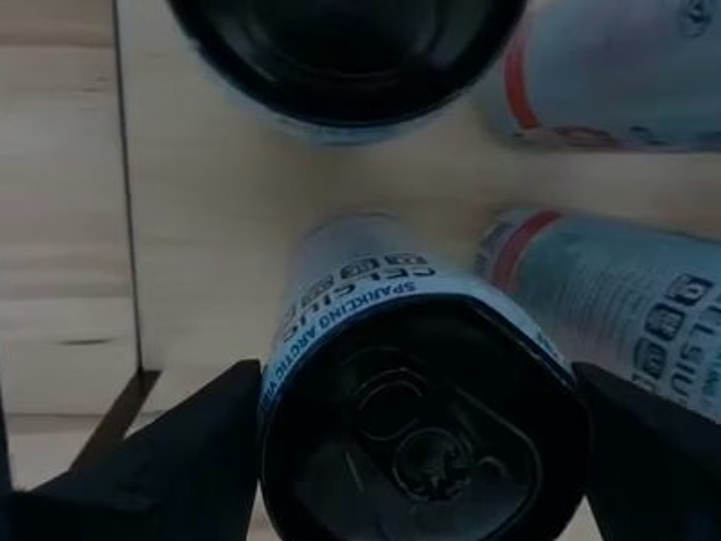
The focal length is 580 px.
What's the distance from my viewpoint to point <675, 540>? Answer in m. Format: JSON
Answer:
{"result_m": 0.073}
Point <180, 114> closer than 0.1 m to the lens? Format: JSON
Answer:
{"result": false}
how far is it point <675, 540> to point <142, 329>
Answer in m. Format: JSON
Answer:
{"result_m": 0.215}
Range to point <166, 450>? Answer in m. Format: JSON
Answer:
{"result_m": 0.066}
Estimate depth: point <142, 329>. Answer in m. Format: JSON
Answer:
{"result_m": 0.243}
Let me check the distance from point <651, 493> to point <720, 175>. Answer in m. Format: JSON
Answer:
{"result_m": 0.244}
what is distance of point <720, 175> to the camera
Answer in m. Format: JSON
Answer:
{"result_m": 0.270}
